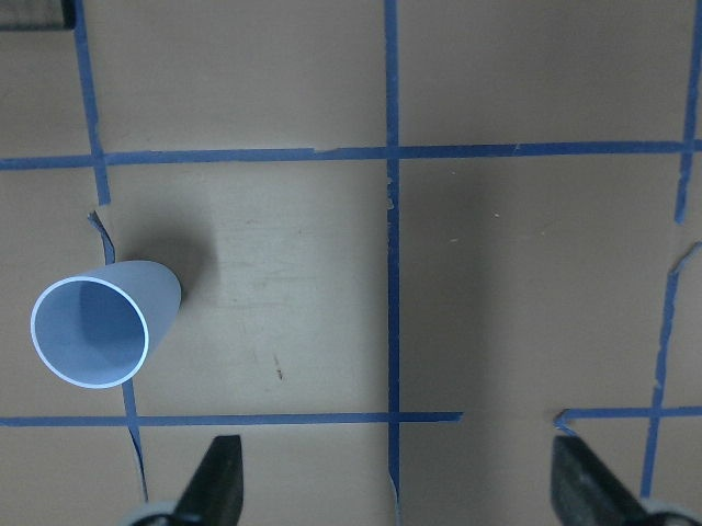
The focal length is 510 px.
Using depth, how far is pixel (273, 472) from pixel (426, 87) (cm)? 37.2 centimeters.
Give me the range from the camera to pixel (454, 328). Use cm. 44.9 centimeters.
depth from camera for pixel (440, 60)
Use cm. 39.8 centimeters.
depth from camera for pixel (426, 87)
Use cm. 40.3 centimeters.
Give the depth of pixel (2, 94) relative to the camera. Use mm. 403 millimeters.
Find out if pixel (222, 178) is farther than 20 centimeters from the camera Yes.
